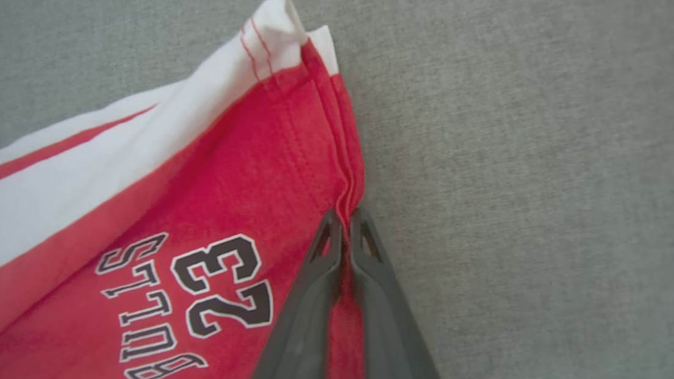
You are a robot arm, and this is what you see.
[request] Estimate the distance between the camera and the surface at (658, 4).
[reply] Measured from the camera, the surface at (658, 4) is 97 mm away.
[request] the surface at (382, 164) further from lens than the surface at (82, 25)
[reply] no
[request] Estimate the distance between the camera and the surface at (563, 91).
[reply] The distance from the camera to the surface at (563, 91) is 100 mm.
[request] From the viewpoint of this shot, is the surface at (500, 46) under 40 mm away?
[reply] no
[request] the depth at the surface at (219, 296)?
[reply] In this image, the depth of the surface at (219, 296) is roughly 108 mm.
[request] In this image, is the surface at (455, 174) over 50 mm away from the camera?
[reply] yes
